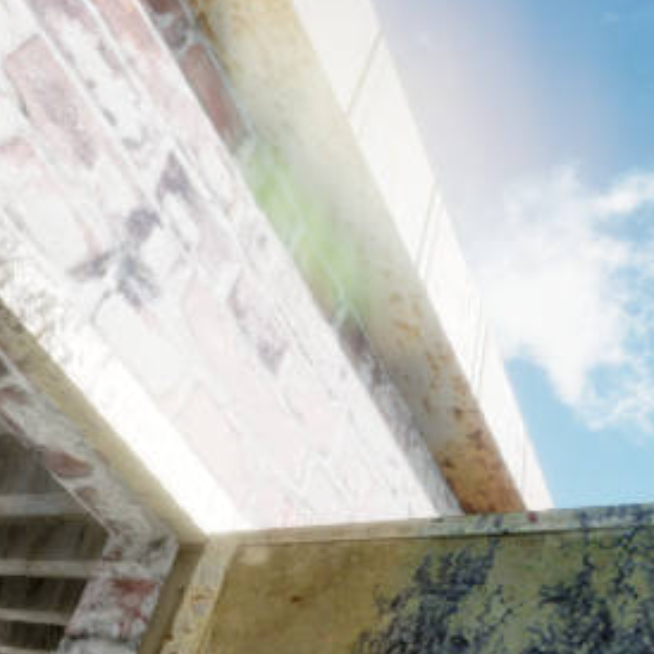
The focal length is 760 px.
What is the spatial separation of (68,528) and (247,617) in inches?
99.1

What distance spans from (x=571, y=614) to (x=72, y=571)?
302 centimetres

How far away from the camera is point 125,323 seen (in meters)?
1.48

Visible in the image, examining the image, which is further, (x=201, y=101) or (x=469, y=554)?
(x=201, y=101)

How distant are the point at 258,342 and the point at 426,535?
76 cm

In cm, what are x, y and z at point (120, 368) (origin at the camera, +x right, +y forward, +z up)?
(-40, 143, -8)

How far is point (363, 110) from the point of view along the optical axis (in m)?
2.13

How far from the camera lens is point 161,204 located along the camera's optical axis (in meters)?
1.64

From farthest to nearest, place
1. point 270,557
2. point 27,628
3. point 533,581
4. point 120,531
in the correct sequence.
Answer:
1. point 27,628
2. point 120,531
3. point 270,557
4. point 533,581

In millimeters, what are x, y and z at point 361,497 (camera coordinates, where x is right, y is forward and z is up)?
(87, 2329, -511)

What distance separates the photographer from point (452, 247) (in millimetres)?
2688

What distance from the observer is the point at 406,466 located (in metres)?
2.69

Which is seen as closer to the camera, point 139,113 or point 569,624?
point 569,624

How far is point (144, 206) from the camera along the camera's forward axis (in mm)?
1588

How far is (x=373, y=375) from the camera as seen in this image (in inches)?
100

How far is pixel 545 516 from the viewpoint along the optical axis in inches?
49.1

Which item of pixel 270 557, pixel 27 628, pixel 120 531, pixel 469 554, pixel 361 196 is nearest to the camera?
pixel 469 554

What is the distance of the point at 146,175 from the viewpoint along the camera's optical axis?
161cm

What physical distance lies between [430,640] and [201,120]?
4.15 feet

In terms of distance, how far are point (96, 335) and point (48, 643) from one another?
13.0 feet

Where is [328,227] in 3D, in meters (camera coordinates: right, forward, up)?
(-0.01, 2.28, 0.29)

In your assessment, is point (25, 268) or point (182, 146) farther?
point (182, 146)

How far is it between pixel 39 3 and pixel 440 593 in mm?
1268
